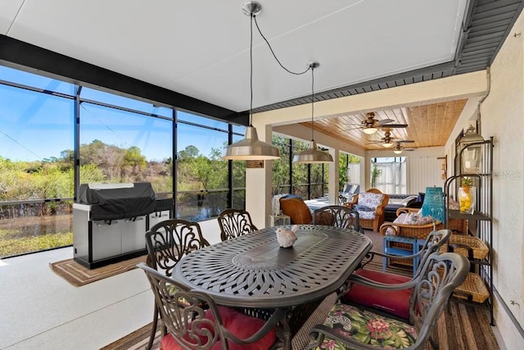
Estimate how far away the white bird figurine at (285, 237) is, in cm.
209.0
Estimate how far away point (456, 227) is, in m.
3.773
